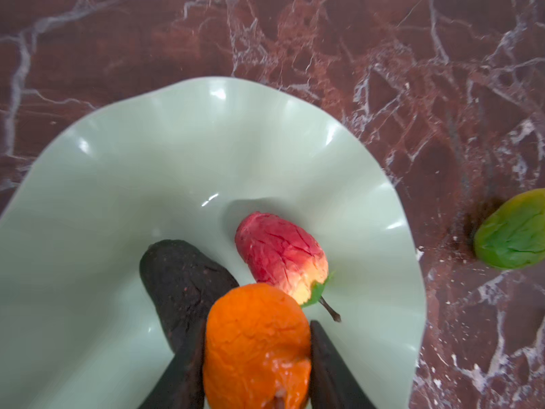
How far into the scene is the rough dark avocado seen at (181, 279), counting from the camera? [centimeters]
12.3 cm.
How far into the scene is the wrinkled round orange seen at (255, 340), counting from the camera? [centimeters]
7.6 cm.
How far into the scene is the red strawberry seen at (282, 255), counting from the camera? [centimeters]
14.3 cm.
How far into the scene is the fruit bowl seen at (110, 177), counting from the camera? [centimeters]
11.5 cm.
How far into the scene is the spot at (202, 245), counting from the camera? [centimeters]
16.6 cm.
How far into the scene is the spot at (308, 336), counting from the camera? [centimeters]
8.4 cm.
